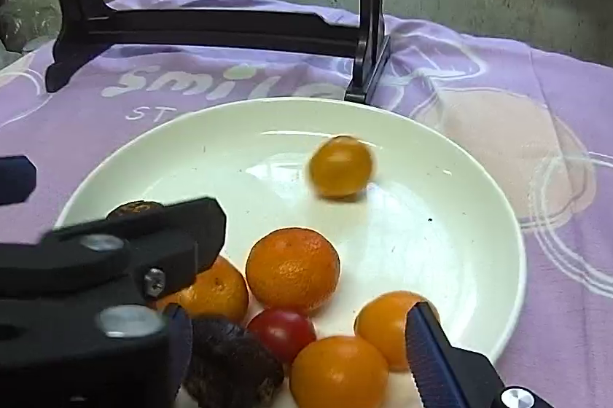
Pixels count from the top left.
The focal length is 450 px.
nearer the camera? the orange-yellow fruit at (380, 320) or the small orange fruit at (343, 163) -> The orange-yellow fruit
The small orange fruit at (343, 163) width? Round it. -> Around 4 centimeters
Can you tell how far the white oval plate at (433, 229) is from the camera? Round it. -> Around 26 centimeters
